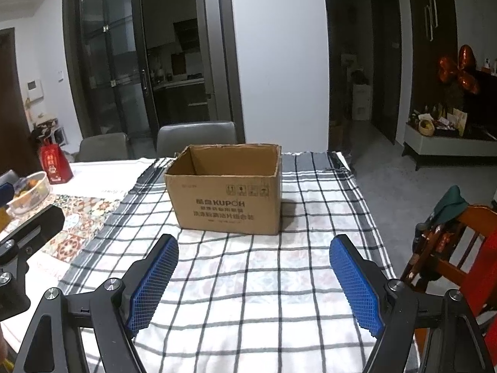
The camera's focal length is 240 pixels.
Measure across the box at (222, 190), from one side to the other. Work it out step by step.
Real span ~ 20.6 cm
Edges: (221, 231), (224, 145)
Apparent span = sqrt((224 - 221)**2 + (231 - 145)**2) = 86 px
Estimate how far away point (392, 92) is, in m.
2.477
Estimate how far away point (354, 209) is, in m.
0.537
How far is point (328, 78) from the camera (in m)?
1.403
